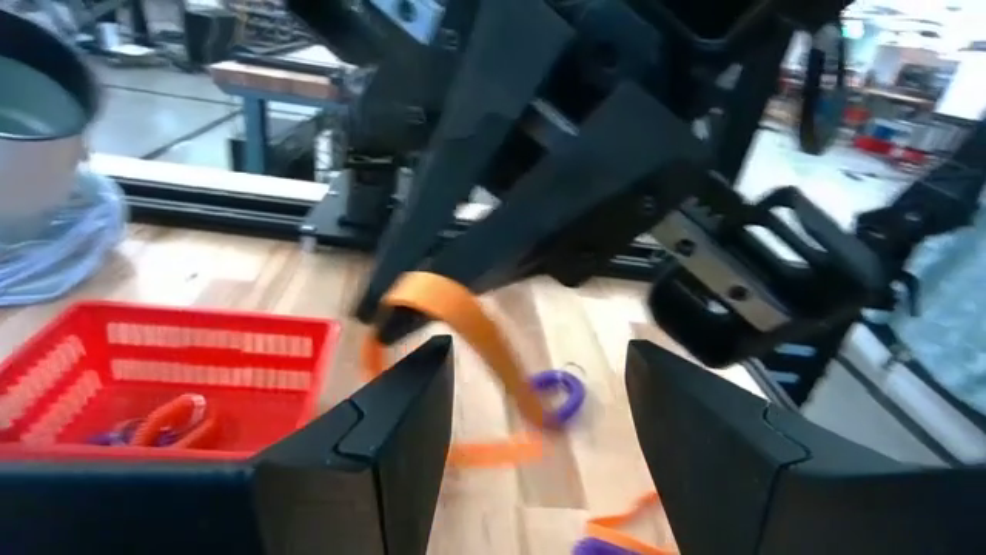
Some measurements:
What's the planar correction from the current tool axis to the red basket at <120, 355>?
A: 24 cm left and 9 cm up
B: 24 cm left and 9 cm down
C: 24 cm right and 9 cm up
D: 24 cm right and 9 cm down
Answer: B
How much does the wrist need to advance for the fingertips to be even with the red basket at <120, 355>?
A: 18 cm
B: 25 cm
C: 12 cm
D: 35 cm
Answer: A
